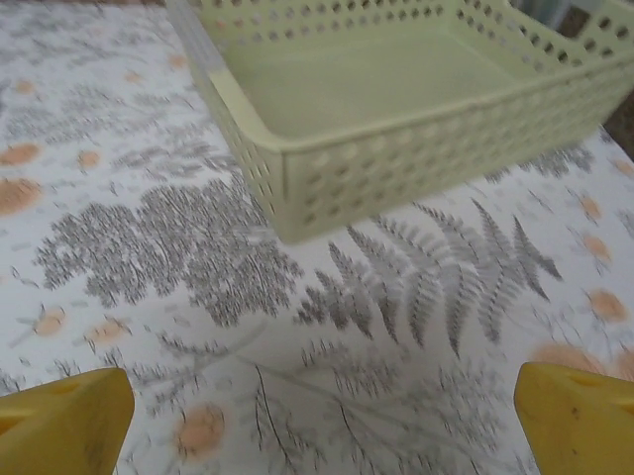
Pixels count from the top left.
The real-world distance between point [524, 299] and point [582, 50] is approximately 8.0 inches.
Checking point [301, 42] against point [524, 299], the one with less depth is point [524, 299].
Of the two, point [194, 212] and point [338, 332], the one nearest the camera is point [338, 332].
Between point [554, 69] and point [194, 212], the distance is 11.6 inches.
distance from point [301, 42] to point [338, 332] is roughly 10.4 inches
